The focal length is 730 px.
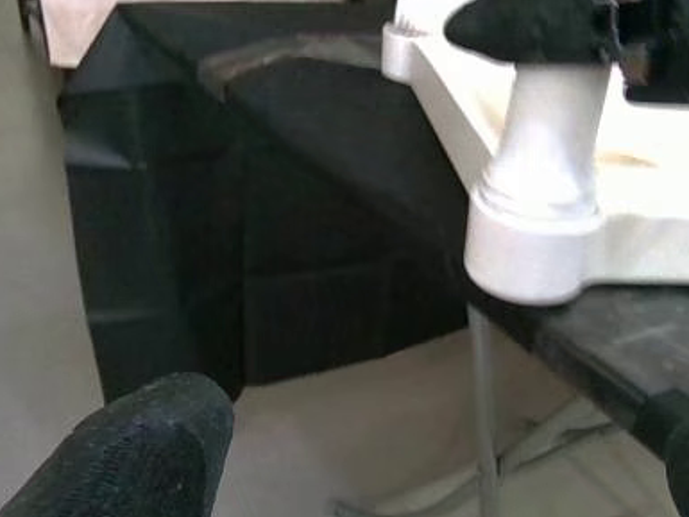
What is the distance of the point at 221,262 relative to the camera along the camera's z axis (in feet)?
3.041

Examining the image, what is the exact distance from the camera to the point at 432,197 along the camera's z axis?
402 mm

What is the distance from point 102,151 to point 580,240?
60.8cm

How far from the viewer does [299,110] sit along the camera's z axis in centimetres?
51.8

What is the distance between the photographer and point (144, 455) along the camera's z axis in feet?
0.249

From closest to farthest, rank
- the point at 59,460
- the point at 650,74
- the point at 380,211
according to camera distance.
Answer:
the point at 59,460 → the point at 650,74 → the point at 380,211

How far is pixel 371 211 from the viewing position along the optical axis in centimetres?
41.4

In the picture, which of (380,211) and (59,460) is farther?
(380,211)

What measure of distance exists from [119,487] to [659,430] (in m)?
0.230

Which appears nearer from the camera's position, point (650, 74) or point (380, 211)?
point (650, 74)

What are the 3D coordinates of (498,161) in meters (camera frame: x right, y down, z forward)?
(0.065, -0.041, 0.308)

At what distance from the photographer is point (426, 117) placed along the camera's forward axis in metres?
0.520

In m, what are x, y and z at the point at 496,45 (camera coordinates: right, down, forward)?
(0.057, -0.079, 0.272)

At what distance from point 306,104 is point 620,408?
334 millimetres

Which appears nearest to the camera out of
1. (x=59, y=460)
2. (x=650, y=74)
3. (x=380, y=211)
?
(x=59, y=460)

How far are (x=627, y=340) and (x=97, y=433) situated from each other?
0.260m

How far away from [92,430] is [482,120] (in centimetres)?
36.6

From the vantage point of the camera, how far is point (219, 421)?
9.4 centimetres

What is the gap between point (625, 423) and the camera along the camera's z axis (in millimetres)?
270

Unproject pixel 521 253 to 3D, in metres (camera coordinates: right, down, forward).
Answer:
(0.074, -0.002, 0.302)

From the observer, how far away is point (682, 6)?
22.1 centimetres

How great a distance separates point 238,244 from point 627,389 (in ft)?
2.359
